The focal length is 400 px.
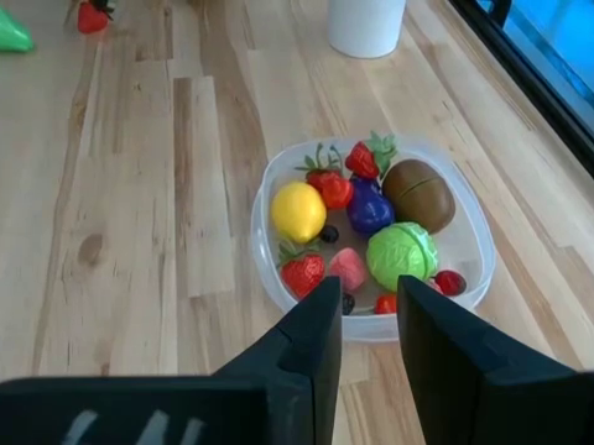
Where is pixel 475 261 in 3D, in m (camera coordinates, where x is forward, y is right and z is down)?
(0.326, 0.151, 0.033)

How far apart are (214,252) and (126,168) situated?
0.130 m

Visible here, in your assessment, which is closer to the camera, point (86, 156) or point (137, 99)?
point (86, 156)

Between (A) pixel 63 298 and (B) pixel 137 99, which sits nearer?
(A) pixel 63 298

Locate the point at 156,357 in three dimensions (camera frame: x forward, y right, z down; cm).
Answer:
(28.3, -9.5, 9.2)

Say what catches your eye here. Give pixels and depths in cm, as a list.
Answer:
- brown kiwi (420, 192): 30.4 cm
- lemon (298, 211): 30.6 cm

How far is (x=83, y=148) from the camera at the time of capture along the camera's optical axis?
40.3 centimetres

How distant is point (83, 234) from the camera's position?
34.4 cm

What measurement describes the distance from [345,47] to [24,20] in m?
0.409

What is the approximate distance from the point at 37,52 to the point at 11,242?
0.921ft

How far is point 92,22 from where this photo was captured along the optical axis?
0.514 meters

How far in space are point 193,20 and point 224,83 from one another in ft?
0.495

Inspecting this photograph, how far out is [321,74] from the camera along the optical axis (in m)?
0.485

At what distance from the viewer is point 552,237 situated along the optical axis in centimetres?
34.1

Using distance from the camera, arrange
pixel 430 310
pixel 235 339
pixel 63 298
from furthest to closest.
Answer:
pixel 63 298 → pixel 235 339 → pixel 430 310

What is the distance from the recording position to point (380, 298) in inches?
11.75

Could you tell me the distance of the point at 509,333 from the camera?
0.290 metres

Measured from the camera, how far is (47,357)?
0.284m
